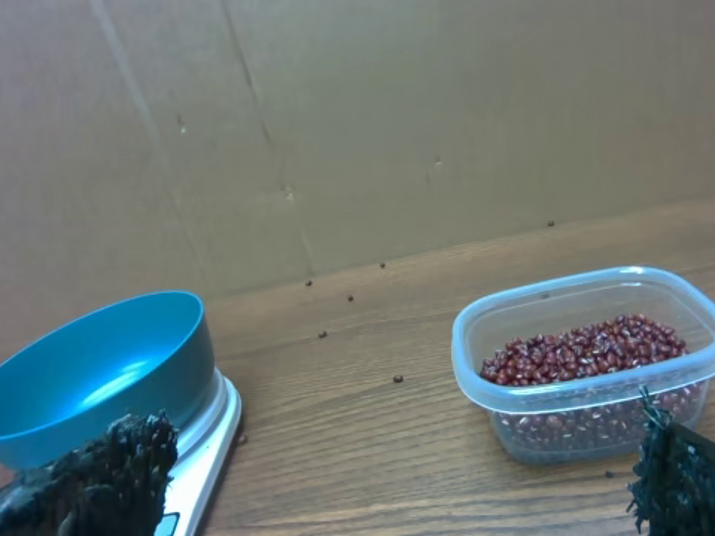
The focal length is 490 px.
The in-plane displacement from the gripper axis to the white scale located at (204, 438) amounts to 15cm left and 19cm down.
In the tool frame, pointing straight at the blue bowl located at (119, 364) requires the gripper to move down.
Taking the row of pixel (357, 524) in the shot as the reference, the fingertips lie above it.
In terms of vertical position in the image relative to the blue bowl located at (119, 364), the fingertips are further down.
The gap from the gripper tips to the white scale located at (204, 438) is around 32cm.
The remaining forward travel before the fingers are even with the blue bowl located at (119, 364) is 28cm.
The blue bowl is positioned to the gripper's left.
